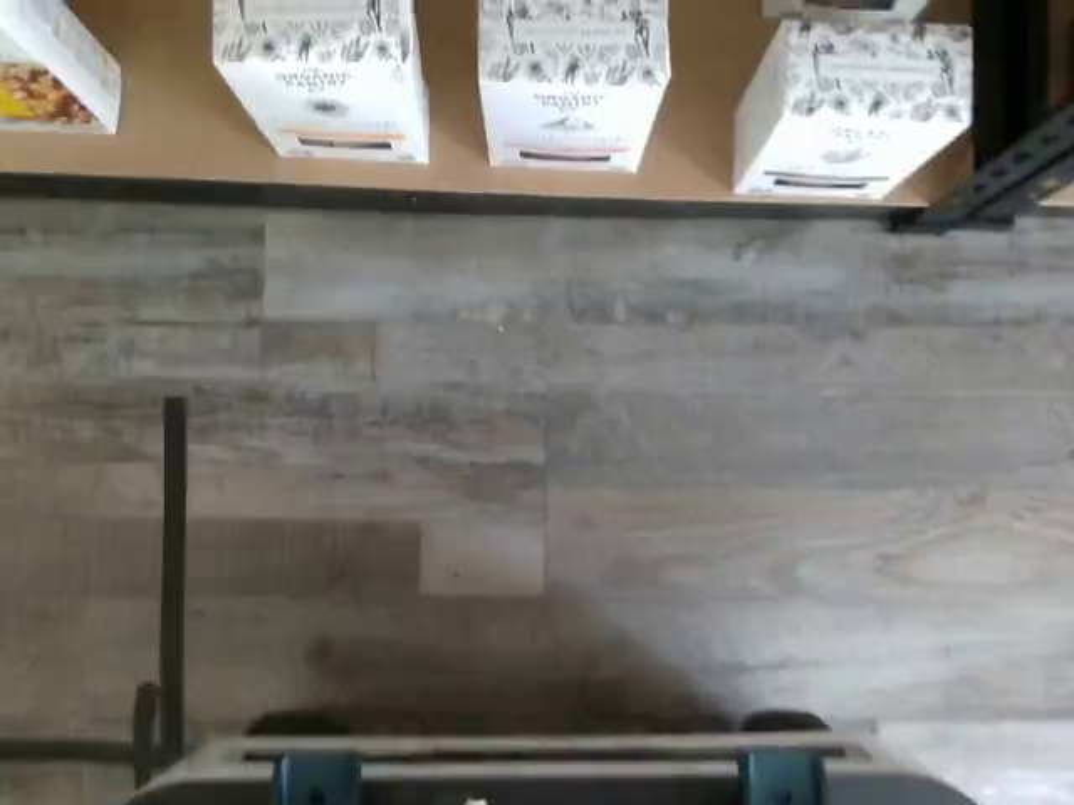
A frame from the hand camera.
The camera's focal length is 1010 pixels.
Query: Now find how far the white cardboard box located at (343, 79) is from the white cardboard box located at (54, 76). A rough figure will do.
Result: Approx. 22 centimetres.
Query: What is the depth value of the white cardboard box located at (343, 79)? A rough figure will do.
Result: Approx. 66 centimetres.
